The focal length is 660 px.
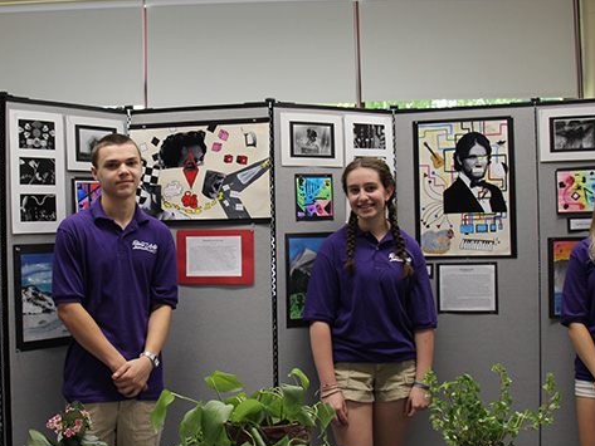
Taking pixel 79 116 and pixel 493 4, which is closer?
pixel 79 116

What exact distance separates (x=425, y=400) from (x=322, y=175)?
109cm

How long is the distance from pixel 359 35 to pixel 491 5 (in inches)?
36.3

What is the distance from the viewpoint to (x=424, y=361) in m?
2.74

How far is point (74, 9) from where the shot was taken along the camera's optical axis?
455 cm

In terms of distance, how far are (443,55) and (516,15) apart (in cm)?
56

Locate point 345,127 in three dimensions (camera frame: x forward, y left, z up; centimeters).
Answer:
(316, -22, 45)

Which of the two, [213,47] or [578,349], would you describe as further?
[213,47]

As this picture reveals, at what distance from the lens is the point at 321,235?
307 centimetres

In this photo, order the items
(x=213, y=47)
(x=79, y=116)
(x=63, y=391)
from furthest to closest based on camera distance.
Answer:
(x=213, y=47)
(x=79, y=116)
(x=63, y=391)

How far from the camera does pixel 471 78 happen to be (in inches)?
184

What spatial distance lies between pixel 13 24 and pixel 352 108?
282cm

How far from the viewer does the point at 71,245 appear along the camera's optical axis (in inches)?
95.2

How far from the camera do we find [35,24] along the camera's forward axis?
4572mm

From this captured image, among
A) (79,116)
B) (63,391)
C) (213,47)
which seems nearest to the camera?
(63,391)

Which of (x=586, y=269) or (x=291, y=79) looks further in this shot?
(x=291, y=79)

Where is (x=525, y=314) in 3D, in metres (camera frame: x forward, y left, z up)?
(3.23, -1.06, -0.43)

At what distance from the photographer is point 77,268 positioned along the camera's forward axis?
242 cm

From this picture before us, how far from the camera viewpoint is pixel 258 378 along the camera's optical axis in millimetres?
3000

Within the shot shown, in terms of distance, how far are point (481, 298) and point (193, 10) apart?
277 centimetres

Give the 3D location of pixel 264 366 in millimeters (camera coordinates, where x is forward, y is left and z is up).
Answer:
(2997, 151, -645)

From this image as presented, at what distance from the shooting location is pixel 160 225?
104 inches

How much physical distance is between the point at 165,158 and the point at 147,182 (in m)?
0.14
